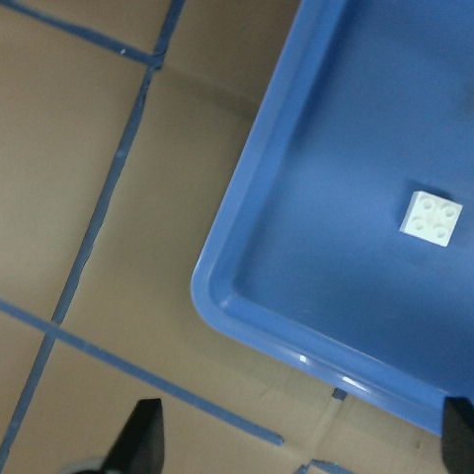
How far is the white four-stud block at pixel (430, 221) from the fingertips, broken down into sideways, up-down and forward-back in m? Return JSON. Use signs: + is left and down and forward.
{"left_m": -0.109, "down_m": -0.050, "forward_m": 0.192}

